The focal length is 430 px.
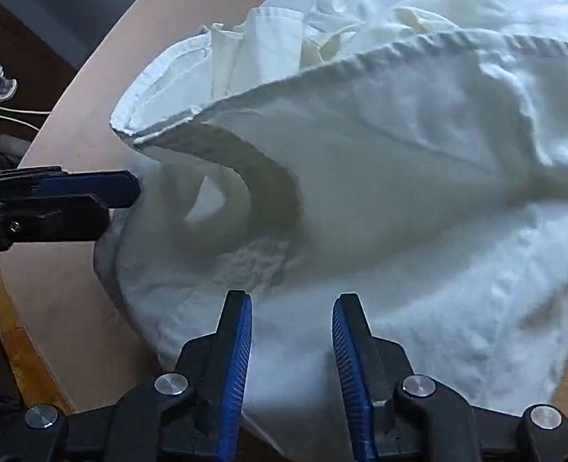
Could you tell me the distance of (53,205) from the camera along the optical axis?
157mm

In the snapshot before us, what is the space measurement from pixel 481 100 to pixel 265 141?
7.2cm

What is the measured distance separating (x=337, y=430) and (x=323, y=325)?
35 mm

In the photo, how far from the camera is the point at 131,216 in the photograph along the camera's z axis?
7.92 inches

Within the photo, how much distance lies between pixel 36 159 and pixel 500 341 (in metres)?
0.52

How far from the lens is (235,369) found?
8.8 cm

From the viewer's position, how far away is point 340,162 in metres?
0.14

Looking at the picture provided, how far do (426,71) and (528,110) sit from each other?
0.03 metres

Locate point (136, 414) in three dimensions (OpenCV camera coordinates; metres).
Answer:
(-0.027, 0.034, 0.071)

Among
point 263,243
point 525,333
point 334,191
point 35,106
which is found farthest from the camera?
point 35,106

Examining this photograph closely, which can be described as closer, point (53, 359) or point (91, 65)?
point (53, 359)

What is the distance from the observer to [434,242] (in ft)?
0.42

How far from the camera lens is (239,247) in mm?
174

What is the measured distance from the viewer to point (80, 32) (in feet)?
4.65

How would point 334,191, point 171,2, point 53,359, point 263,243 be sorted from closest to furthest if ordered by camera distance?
point 334,191, point 263,243, point 53,359, point 171,2

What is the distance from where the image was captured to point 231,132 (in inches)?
5.79

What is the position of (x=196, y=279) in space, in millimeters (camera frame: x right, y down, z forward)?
(-37, 21, 178)

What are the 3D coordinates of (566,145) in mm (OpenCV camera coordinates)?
(85, -24, 107)

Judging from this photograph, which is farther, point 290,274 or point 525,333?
point 290,274

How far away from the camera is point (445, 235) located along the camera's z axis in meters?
0.13

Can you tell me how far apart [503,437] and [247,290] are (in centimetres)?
11.2

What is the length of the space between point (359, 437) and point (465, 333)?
0.05 metres

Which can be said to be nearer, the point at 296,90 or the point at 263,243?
the point at 296,90
